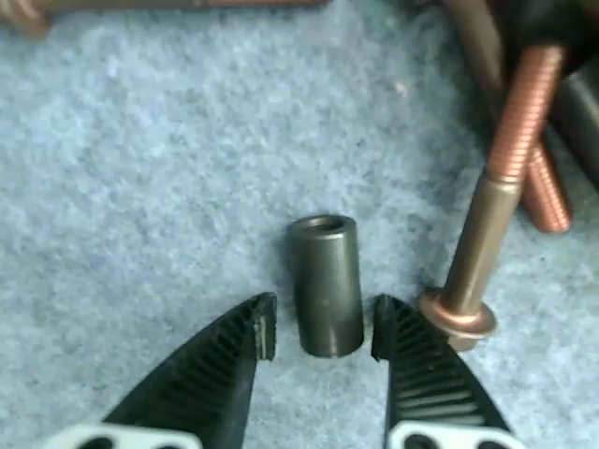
- what depth is the dark sleeve @ (328, 285) at
I need it in inches. Round it. Say it as you would aloud.
- four inches
- Please tell me the depth of the copper bolt @ (487, 235) as seen from the camera. I need it in inches. Round it. Say it as you would aloud.
- four inches
